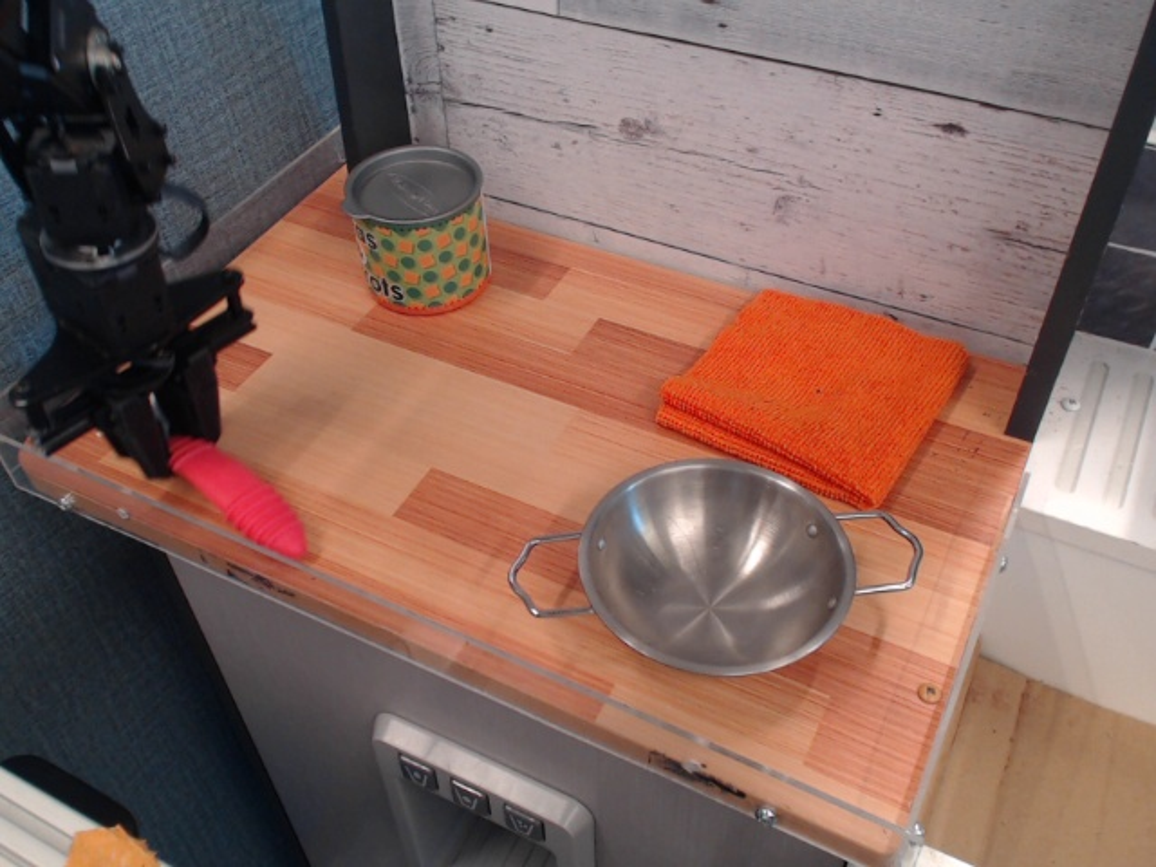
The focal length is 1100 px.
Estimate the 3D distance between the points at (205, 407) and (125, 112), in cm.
13.5
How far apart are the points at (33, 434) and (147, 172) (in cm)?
11.0
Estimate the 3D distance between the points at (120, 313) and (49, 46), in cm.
11.2
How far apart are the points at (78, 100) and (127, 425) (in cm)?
13.9
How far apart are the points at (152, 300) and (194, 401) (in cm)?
5.6
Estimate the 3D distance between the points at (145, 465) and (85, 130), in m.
0.135
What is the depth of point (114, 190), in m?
0.375
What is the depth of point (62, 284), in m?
0.408
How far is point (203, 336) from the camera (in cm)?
44.8
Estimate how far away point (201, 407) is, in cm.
45.6
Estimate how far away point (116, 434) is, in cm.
43.1
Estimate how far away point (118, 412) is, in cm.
42.2
